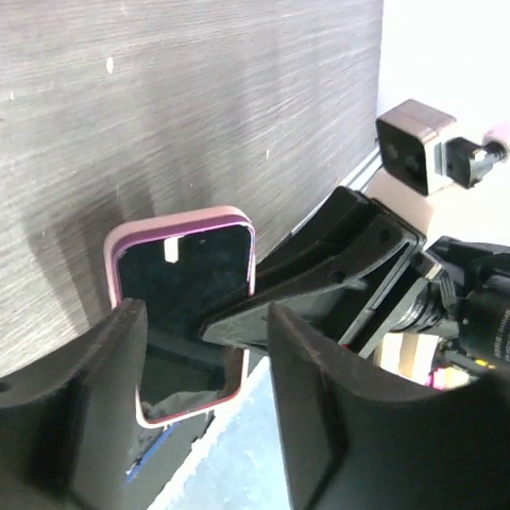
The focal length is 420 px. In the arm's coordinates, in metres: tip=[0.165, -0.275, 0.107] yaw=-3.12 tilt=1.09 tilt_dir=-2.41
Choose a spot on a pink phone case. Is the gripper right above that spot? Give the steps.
Pink phone case: at (129, 234)
Where the gripper would land: (43, 266)
Offset right in the picture ≈ 0.016 m
Offset up in the picture ≈ 0.019 m
Picture right, in the arm's axes = (cos(yaw), sin(yaw)) = (cos(-3.12), sin(-3.12)) = (-1.000, -0.022)
Picture up, in the arm's axes = (-sin(yaw), cos(yaw)) = (0.022, -1.000)
Move = offset right · picture right + offset up · picture up = 0.016 · (-1.000, -0.022) + 0.019 · (0.022, -1.000) = (-0.016, -0.019) m
Goal = tip + move = (0.165, -0.275) + (-0.016, -0.019) = (0.149, -0.294) m
Length of the move = √((-0.016)² + (-0.019)²) = 0.025 m
Lined up (within 0.02 m)? 0.025 ≥ 0.02, so no
